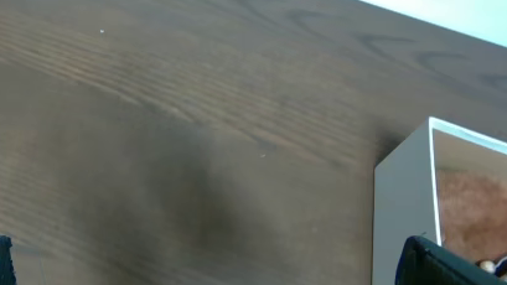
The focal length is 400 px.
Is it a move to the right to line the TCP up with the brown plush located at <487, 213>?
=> Yes
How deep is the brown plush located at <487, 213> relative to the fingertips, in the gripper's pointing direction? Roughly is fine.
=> 0.21 metres
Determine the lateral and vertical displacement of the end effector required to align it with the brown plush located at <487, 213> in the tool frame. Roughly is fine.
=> Right by 0.25 metres and down by 0.16 metres
